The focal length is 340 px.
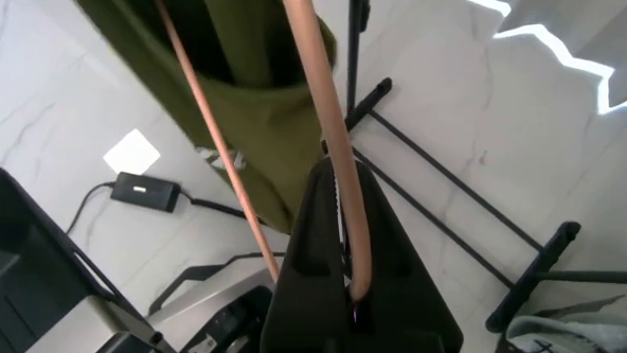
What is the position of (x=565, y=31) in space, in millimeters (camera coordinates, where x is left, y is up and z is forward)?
(-834, 482, 1132)

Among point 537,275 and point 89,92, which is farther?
point 89,92

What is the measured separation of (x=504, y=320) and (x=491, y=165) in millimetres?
459

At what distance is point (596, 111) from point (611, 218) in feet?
1.15

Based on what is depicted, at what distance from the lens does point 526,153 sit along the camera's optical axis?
1093mm

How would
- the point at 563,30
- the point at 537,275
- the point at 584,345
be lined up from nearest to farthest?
the point at 584,345 < the point at 537,275 < the point at 563,30

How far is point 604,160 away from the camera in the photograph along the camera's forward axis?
106.8 centimetres

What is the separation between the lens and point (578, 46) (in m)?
1.13

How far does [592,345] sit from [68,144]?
4.738 ft

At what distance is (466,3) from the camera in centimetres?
125.6

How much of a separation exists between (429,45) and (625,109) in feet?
2.15

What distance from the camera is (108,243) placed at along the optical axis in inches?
40.65

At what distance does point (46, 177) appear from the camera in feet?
3.59

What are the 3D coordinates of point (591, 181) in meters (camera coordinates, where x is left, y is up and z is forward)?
(-0.857, -0.016, 1.053)

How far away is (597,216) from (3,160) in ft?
6.25

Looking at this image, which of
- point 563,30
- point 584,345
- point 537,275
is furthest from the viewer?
point 563,30

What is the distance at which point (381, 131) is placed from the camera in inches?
45.18

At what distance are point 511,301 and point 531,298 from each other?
0.183ft

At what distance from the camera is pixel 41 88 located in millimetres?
1192

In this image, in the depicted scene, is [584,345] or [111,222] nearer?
[584,345]

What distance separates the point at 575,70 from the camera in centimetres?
115.6

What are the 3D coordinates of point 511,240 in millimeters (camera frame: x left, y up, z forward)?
(-590, -190, 1024)

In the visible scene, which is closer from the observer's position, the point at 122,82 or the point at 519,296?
the point at 519,296
